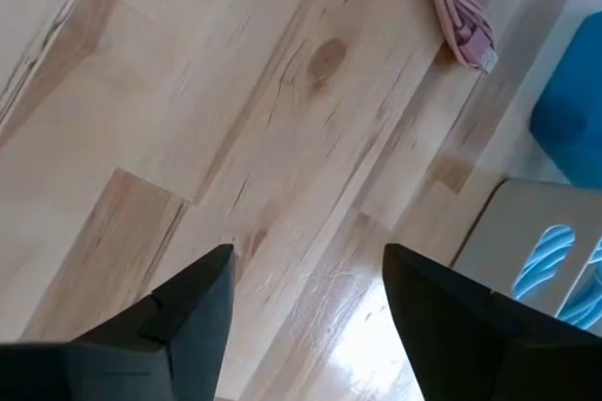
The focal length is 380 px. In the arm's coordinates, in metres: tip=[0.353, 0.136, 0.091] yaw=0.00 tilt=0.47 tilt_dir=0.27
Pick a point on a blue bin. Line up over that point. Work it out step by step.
Blue bin: at (594, 98)
Where the gripper would land: (216, 188)
Error right in the image ≈ 0.263 m
Error up in the image ≈ 0.048 m
Image right, in the arm's axes = (cos(yaw), sin(yaw)) = (cos(0.00), sin(0.00)) = (1.000, 0.000)
Image up, in the arm's axes = (-sin(yaw), cos(yaw)) = (0.000, 1.000)
Move = error right × image right + error up × image up = 0.263 × (1.000, 0.000) + 0.048 × (0.000, 1.000) = (0.263, 0.048) m
New position = tip + move = (0.353, 0.136) + (0.263, 0.048) = (0.616, 0.184) m
Distance to move = √(0.263² + 0.048²) = 0.267 m
Lined up before the move (within 0.02 m)? 0.267 ≥ 0.02, so no
